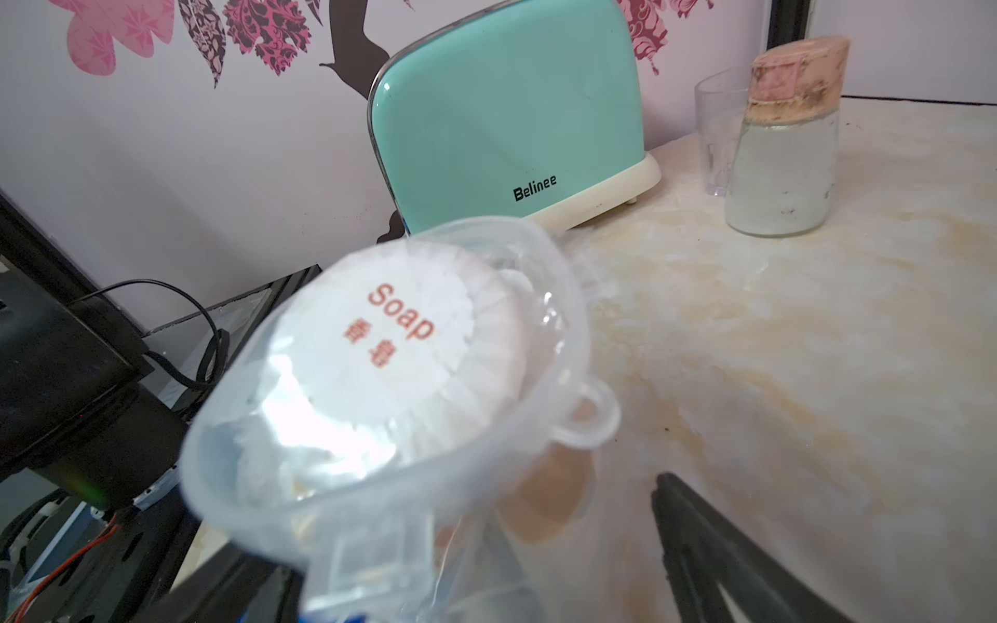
1. Horizontally speaking, is the bottle right of the tool tip?
yes
2. Along the direction of approach, how far does the bottle lie ahead of the tips? Tell me briefly.
19.3 cm along the approach axis.
3. Does pointing the jaws straight at the bottle require an upward or a downward shift in the gripper camera image? Answer in a sentence.
Go up.
